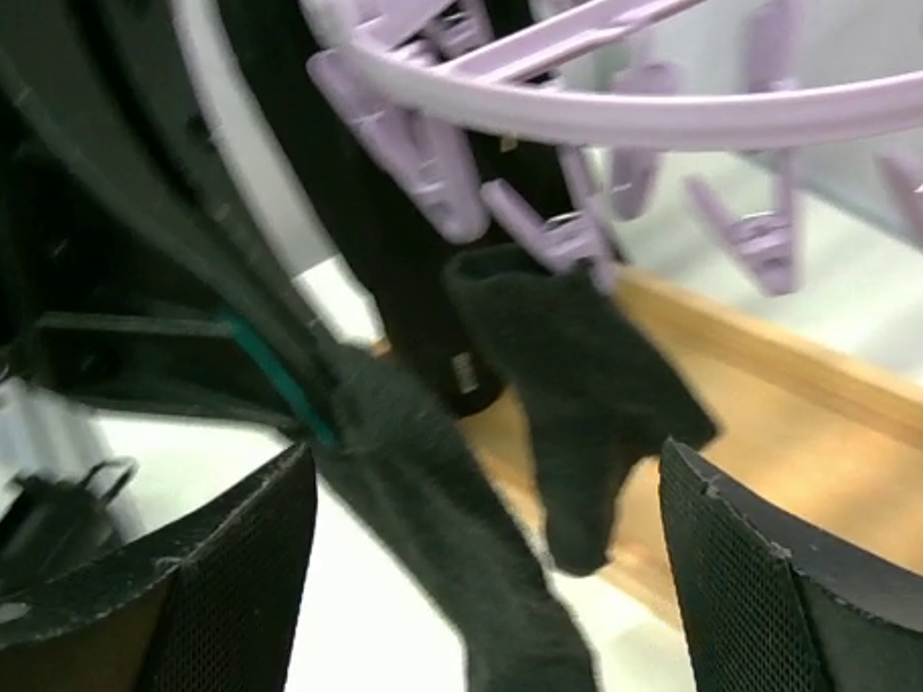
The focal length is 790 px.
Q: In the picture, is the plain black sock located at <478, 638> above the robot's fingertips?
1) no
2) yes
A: 1
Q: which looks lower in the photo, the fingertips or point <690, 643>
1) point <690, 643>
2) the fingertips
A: 1
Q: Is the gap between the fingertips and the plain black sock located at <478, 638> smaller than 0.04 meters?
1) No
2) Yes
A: 1
